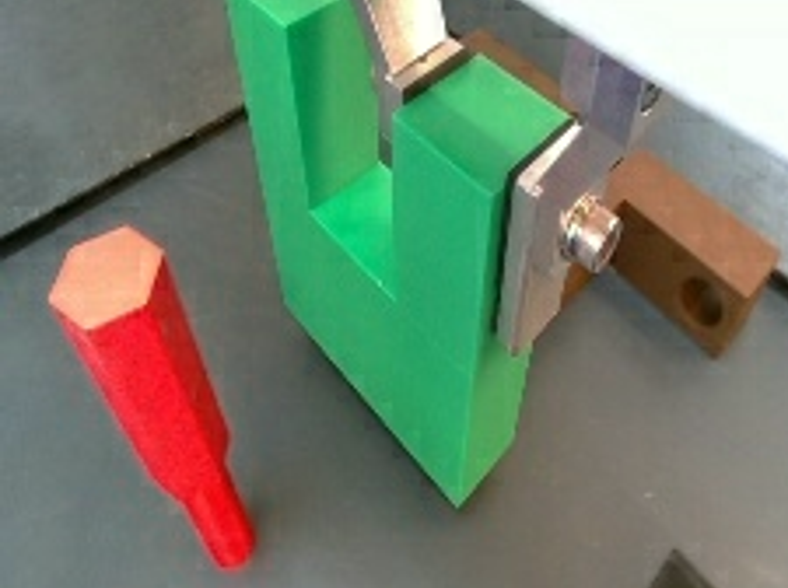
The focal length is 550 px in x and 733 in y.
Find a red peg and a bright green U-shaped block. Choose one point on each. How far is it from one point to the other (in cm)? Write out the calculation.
Red peg: at (113, 295), depth ≈ 11.1 cm
Bright green U-shaped block: at (397, 274), depth ≈ 16.0 cm
Gap in the image plane ≈ 5.5 cm
Depth gap = 16.0 - 11.1 = 4.9 cm
Total distance = √(gap in the image plane² + depth gap²) = √(5.5² + 4.9²) = 7.4 cm
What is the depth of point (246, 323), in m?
0.239
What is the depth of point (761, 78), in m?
0.063
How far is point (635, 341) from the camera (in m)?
0.243
